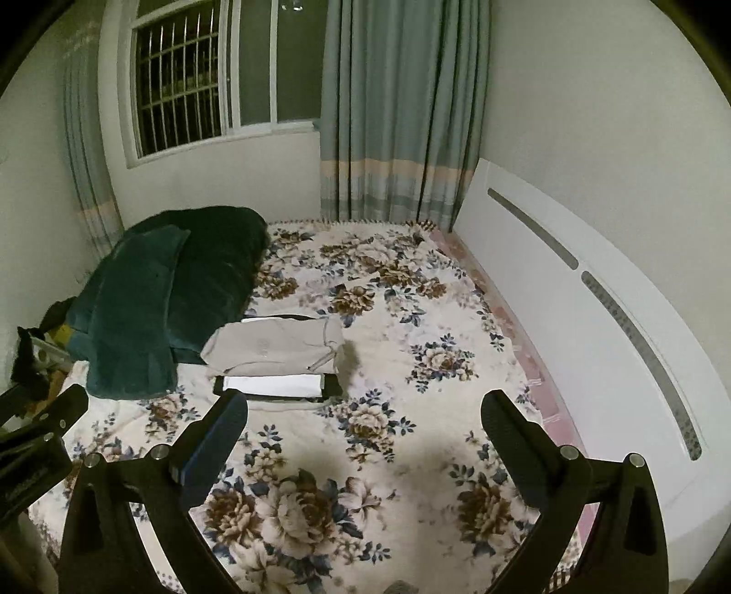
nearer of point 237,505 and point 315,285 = point 237,505
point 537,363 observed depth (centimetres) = 86
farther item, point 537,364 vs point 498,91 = point 498,91
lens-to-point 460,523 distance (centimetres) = 48
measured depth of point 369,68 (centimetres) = 106
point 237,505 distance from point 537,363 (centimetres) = 102
